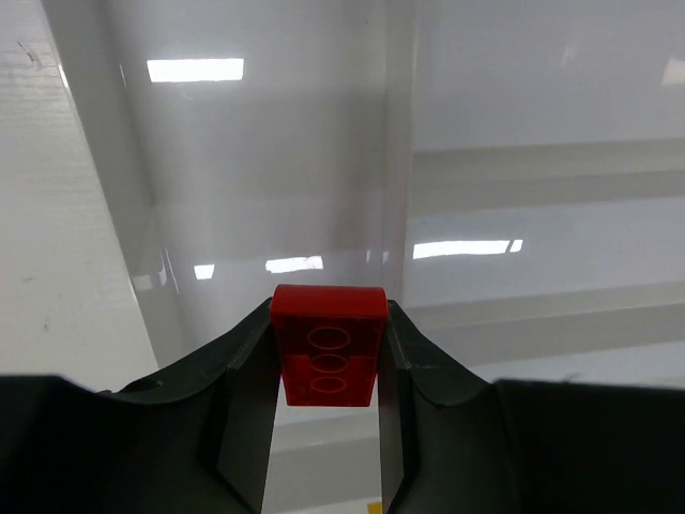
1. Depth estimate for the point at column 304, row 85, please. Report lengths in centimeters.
around 16.6 centimeters
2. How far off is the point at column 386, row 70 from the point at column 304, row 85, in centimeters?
around 3.3 centimeters
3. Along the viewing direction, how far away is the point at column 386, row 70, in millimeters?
around 167 millimeters
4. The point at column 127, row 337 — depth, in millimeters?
around 209 millimeters
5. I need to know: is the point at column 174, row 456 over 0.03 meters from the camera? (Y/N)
Y
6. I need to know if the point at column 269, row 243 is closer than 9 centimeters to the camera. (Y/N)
N
